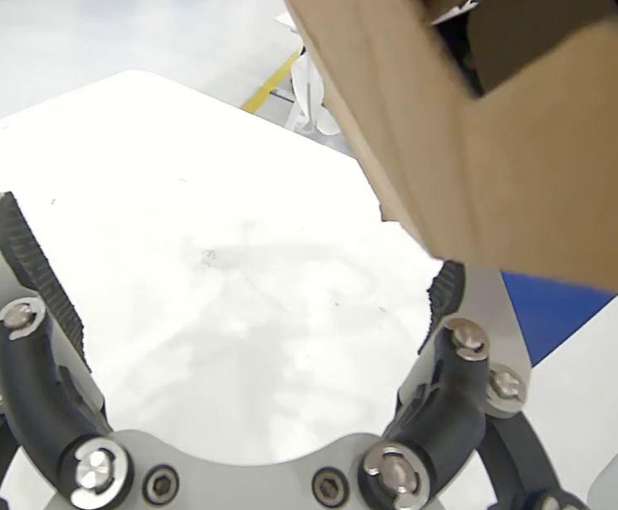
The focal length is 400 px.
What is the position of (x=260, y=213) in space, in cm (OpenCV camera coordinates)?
(-6.0, -5.2, 49.7)

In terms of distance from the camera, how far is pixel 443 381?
82 millimetres

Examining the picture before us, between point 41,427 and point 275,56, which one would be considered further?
point 275,56

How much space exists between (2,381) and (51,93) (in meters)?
2.283

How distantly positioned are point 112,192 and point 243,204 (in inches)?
6.25

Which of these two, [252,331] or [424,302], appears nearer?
[252,331]

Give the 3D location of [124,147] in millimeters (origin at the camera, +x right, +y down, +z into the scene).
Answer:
(-238, -139, 480)

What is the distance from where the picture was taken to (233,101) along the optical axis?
2.614 m

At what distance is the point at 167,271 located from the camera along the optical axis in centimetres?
36.4

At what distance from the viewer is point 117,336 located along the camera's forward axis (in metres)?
0.294

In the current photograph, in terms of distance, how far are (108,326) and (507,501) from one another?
0.943 feet

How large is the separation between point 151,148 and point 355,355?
1.185 ft

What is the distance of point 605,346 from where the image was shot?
2210 mm

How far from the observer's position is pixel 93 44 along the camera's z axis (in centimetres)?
240.6

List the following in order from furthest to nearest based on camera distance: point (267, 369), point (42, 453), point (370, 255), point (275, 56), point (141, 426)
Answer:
point (275, 56), point (370, 255), point (267, 369), point (141, 426), point (42, 453)

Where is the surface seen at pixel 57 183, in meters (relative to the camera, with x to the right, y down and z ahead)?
(-0.267, -0.074, 0.383)

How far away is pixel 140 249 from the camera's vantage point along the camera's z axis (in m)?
0.369

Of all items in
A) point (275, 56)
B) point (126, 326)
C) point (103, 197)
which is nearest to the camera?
point (126, 326)

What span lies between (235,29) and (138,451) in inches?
190.03

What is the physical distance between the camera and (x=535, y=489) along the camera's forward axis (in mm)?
80

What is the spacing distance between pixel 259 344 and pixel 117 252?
15.6 centimetres

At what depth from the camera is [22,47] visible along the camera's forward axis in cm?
198.4

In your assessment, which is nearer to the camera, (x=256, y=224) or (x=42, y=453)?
(x=42, y=453)
